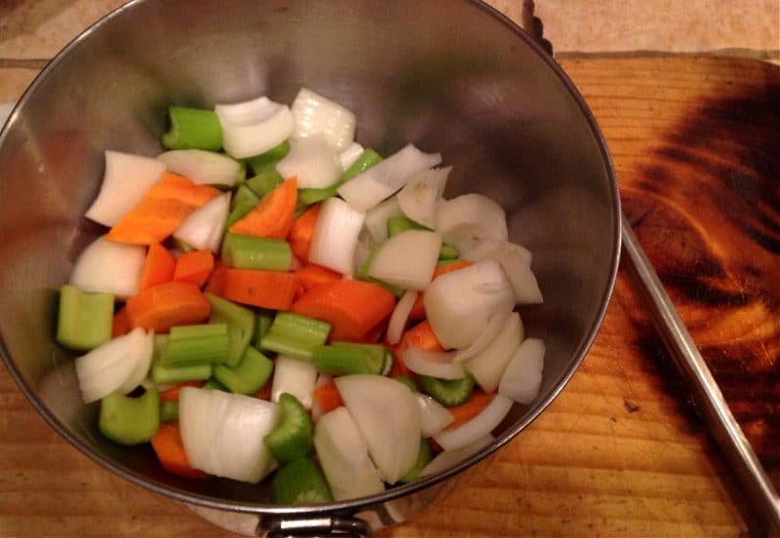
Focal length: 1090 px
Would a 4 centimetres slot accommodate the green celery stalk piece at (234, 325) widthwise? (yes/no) yes
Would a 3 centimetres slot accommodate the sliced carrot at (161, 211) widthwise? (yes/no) yes
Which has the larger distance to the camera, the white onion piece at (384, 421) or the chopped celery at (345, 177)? chopped celery
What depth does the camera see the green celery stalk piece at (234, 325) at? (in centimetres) 40.7
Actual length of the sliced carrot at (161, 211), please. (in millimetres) 43
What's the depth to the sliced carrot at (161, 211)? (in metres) 0.424
